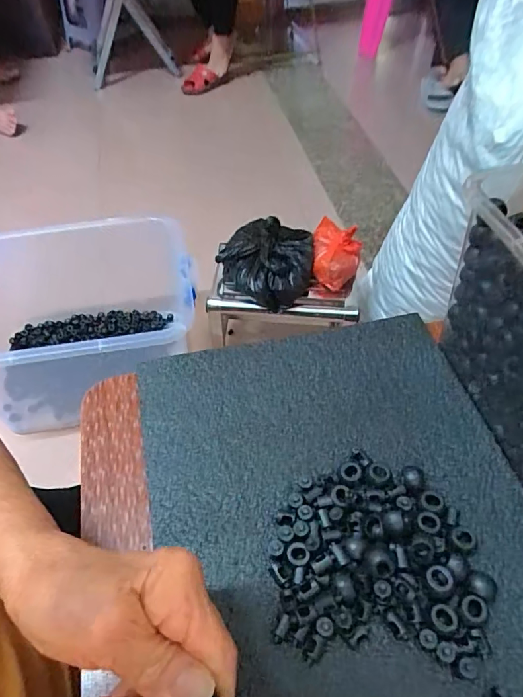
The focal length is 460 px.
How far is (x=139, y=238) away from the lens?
3.342ft

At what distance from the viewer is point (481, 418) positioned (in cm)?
34.9

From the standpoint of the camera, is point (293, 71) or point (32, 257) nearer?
point (32, 257)

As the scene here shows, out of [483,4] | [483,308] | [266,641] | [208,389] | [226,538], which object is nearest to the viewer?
[266,641]

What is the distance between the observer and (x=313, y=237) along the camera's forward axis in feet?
3.072

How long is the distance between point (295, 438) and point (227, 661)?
16.9 centimetres

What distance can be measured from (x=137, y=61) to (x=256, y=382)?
2.222 meters

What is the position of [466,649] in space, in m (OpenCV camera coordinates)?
(0.111, 0.164, 0.247)

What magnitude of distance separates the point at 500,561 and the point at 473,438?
85mm

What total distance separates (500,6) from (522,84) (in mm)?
103

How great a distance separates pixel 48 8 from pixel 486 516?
2721 millimetres

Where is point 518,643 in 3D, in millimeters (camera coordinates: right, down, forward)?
(143, 165, 256)

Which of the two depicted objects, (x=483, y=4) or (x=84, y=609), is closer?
(x=84, y=609)

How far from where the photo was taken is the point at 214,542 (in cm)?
28.7

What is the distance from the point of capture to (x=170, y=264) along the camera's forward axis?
1059 mm

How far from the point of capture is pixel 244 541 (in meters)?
0.289

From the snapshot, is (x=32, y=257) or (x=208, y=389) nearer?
(x=208, y=389)

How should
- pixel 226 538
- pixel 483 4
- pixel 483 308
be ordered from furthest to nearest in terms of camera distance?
pixel 483 4
pixel 483 308
pixel 226 538

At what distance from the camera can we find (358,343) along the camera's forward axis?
398 millimetres

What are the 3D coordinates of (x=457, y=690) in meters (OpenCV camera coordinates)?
(0.104, 0.183, 0.240)

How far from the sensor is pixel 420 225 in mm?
842

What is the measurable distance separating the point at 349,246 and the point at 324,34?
6.037 ft

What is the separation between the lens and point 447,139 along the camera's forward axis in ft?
2.489
